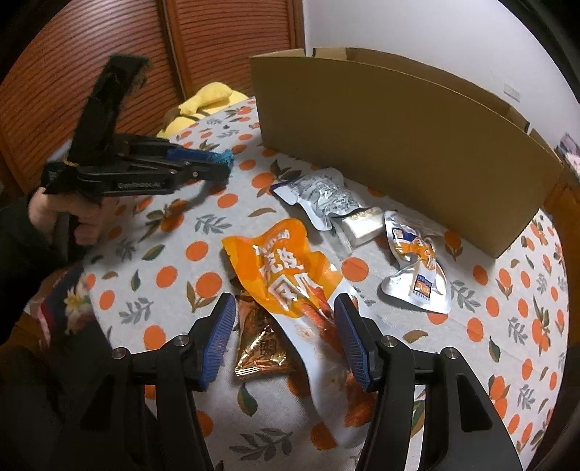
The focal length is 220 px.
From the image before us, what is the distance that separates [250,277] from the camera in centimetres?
14.4

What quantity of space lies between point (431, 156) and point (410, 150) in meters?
0.018

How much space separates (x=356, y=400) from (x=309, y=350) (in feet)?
0.131

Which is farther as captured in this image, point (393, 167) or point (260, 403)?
point (393, 167)

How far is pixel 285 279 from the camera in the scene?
13.6cm

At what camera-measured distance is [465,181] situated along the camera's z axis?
130mm

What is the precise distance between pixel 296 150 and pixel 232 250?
149mm

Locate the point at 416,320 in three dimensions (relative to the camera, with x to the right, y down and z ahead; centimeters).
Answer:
(9.3, 5.7, 13.0)

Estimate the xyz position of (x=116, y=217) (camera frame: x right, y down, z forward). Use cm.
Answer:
(-21.0, -2.8, 22.1)

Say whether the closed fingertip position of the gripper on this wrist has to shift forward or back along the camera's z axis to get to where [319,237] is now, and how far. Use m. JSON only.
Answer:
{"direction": "forward", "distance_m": 0.050}

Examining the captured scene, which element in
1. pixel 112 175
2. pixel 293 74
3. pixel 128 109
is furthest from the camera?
pixel 128 109

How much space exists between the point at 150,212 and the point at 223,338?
0.187 meters

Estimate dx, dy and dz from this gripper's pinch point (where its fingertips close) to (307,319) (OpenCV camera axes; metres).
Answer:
(0.012, 0.009, -0.006)

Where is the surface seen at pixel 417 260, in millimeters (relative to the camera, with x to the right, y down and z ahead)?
(96, 15, 140)

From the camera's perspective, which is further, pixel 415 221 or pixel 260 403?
pixel 415 221

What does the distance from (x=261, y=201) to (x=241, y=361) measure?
0.144 meters

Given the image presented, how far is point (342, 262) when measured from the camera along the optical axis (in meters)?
0.165

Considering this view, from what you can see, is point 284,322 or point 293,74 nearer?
point 284,322

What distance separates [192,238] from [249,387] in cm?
13.3

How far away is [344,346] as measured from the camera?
0.309 feet

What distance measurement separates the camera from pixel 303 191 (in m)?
0.191

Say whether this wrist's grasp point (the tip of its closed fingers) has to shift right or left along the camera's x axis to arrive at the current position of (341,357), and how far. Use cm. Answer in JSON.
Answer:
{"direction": "right", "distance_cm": 3.1}

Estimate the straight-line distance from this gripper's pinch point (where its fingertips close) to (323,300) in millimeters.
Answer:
24

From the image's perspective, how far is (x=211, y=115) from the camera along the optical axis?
378 millimetres

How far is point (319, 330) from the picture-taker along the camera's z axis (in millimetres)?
119

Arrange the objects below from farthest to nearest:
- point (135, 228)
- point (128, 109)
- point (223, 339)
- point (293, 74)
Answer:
point (128, 109)
point (135, 228)
point (293, 74)
point (223, 339)

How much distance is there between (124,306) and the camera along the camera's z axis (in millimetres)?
150
